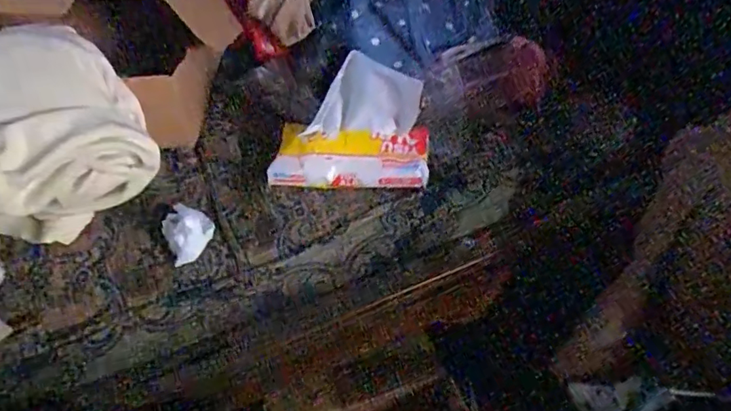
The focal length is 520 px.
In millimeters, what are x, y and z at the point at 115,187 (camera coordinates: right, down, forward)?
(-253, -19, 521)

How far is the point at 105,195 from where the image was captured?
1.719 feet

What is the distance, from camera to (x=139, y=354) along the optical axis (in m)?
0.493

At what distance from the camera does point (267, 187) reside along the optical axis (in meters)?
0.579

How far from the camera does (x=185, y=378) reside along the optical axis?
51.2 cm

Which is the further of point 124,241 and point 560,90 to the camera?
point 560,90

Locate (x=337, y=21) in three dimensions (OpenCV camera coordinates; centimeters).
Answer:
(-3.7, -24.6, 68.9)

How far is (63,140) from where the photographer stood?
1.544 ft

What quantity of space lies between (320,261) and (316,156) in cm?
11.7

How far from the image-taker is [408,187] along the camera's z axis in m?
0.574

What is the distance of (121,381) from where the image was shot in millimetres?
491

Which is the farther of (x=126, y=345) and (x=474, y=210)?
(x=474, y=210)

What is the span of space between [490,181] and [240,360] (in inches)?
13.28

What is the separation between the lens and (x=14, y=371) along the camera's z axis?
1.481 ft

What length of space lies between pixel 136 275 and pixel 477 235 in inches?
14.16

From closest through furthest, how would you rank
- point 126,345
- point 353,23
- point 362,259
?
point 126,345
point 362,259
point 353,23

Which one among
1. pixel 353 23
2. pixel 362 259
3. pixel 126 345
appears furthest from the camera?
pixel 353 23

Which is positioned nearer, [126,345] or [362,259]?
[126,345]

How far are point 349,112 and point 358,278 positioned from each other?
0.188 m

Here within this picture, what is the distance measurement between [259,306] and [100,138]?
0.221 meters

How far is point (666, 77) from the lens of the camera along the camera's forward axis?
558mm

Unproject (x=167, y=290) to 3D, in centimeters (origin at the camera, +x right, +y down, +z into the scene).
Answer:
(-19.1, 8.2, 49.8)

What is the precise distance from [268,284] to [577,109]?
1.300ft
